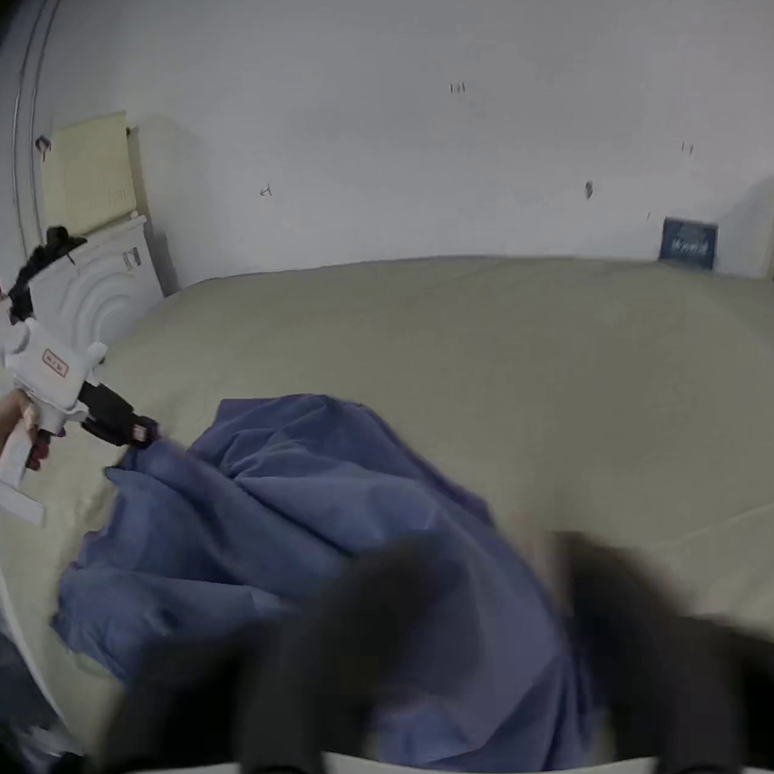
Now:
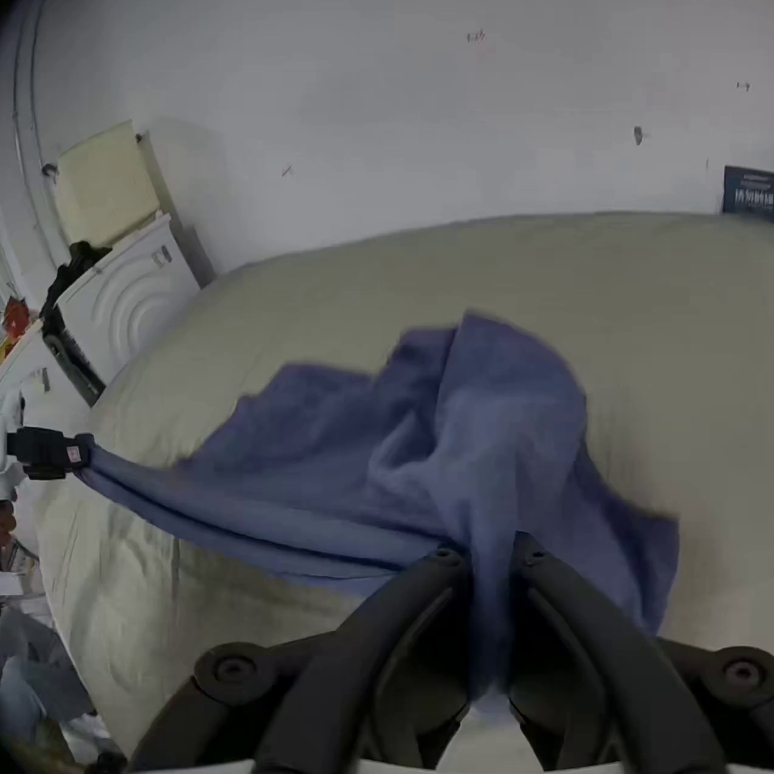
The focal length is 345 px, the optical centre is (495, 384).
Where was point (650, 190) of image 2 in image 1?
[596, 238]
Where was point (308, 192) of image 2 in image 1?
[283, 216]
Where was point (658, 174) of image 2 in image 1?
[604, 224]
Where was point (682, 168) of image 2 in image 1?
[626, 219]
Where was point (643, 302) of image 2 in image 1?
[582, 330]
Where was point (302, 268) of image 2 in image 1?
[271, 288]
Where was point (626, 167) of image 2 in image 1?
[575, 217]
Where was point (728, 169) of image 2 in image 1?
[667, 221]
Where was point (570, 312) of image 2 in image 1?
[520, 336]
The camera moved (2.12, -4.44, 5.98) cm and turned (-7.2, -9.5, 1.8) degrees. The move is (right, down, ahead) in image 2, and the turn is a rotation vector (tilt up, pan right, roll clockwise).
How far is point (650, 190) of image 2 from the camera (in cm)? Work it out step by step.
Same point in image 1: (596, 238)
Lens distortion: too large to triangulate
Estimated depth ≈ 70.2 cm
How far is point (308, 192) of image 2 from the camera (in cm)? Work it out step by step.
Same point in image 1: (283, 216)
Lens distortion: too large to triangulate
Estimated depth ≈ 84.1 cm
